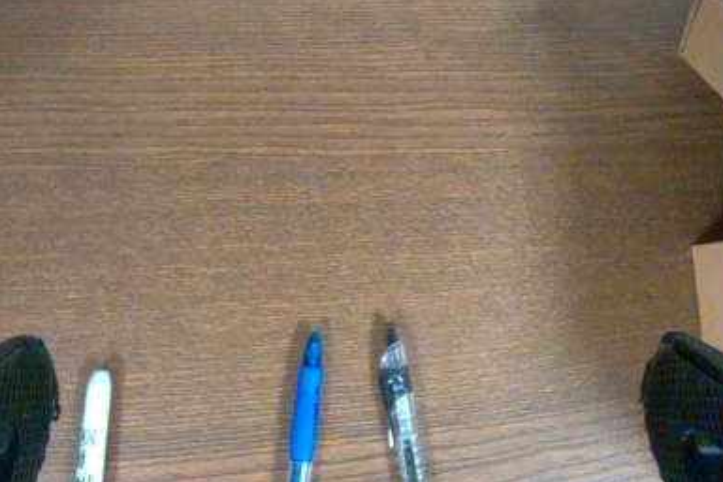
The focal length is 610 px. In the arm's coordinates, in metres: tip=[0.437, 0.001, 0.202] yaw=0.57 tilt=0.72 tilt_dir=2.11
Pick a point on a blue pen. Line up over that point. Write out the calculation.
Blue pen: pixel (305, 424)
Where the gripper would land: (342, 333)
Error right in the picture ≈ -0.016 m
Error up in the picture ≈ -0.041 m
Picture right, in the arm's axes = (cos(yaw), sin(yaw)) = (cos(0.57), sin(0.57)) = (0.842, 0.540)
Picture up, in the arm's axes = (-sin(yaw), cos(yaw)) = (-0.540, 0.842)
Move = error right × picture right + error up × picture up = -0.016 × (0.842, 0.540) + (-0.041) × (-0.540, 0.842) = (0.009, -0.043) m
Goal = tip + move = (0.437, 0.001) + (0.009, -0.043) = (0.446, -0.042) m
Length of the move = √(0.009² + (-0.043)²) = 0.044 m
Already lined up (within 0.02 m)? 0.044 ≥ 0.02, so no
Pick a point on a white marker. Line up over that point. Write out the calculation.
White marker: pixel (91, 452)
Where the gripper would land: (342, 333)
Error right in the picture ≈ -0.113 m
Error up in the picture ≈ -0.054 m
Picture right, in the arm's axes = (cos(yaw), sin(yaw)) = (cos(0.57), sin(0.57)) = (0.842, 0.540)
Picture up, in the arm's axes = (-sin(yaw), cos(yaw)) = (-0.540, 0.842)
Move = error right × picture right + error up × picture up = -0.113 × (0.842, 0.540) + (-0.054) × (-0.540, 0.842) = (-0.066, -0.106) m
Goal = tip + move = (0.437, 0.001) + (-0.066, -0.106) = (0.371, -0.105) m
Length of the move = √((-0.066)² + (-0.106)²) = 0.125 m
Already lined up (within 0.02 m)? 0.125 ≥ 0.02, so no
